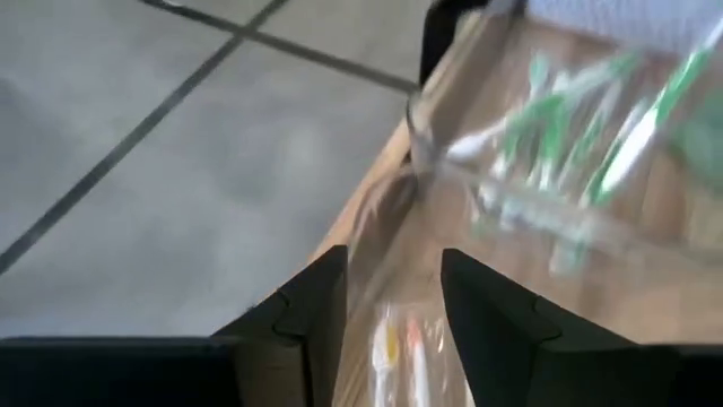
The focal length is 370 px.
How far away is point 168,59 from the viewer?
5.784 feet

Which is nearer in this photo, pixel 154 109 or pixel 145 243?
pixel 145 243

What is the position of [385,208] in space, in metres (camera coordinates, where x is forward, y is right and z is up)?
(0.268, 0.016, -0.002)

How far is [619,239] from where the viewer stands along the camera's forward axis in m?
0.257

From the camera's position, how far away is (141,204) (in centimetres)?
135.2

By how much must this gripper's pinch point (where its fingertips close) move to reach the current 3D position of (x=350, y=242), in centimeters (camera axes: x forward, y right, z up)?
(14.3, -1.9, -0.6)

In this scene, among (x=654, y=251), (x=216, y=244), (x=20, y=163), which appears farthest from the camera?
(x=20, y=163)

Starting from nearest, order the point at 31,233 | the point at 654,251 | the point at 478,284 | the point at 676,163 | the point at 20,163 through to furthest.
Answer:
the point at 478,284
the point at 654,251
the point at 676,163
the point at 31,233
the point at 20,163

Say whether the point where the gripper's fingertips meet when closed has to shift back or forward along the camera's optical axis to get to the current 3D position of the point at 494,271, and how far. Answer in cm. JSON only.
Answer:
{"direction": "back", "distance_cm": 2.2}

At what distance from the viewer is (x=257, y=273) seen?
3.846ft

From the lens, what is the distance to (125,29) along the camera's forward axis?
75.38 inches

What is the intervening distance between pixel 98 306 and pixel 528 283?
4.450ft

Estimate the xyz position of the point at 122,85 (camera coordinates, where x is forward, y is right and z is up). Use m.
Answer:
(1.703, -1.134, 0.569)

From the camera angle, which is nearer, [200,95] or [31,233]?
[31,233]

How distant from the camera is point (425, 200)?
0.930 feet

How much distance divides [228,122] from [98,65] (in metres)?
0.872

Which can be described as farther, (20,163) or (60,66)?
(60,66)

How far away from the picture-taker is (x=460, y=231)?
0.270 metres

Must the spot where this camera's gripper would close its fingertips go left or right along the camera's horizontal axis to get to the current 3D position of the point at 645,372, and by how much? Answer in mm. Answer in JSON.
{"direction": "right", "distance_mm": 20}

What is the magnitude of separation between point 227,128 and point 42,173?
0.774 m

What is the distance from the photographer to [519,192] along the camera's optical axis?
263 millimetres

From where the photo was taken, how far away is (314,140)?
142.5 cm

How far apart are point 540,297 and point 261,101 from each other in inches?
64.28

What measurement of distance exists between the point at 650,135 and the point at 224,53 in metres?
1.836

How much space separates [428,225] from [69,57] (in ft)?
7.644

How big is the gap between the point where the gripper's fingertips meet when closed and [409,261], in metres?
0.154

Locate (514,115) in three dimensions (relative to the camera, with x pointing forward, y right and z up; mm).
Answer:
(292, 121, 72)
